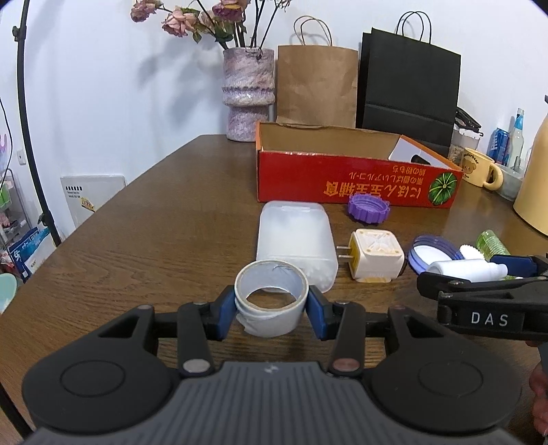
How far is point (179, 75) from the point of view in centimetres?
63.5

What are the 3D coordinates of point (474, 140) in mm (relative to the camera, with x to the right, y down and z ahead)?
(558, -245, 511)

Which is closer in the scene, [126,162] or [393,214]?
[393,214]

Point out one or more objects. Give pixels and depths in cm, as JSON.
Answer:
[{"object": "tape roll", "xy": [271, 301], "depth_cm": 19.6}, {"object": "bench", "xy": [154, 240], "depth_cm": 26.1}]

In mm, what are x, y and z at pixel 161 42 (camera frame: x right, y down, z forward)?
(-343, -573, 573)

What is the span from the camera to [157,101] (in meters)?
0.68

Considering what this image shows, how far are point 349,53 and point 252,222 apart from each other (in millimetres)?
526

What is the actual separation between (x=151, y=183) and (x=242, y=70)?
1.111 ft

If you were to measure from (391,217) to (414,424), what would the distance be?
12.76 inches

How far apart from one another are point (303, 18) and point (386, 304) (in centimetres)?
70.1

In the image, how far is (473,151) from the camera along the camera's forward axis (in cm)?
51.7

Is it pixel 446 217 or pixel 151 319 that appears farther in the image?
pixel 446 217

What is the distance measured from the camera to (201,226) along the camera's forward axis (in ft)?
0.95

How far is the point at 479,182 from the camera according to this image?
1.591ft

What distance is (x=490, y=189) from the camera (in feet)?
1.52

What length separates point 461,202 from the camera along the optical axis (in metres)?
0.39

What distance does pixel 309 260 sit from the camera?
0.620 ft

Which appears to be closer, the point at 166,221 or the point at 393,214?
the point at 166,221
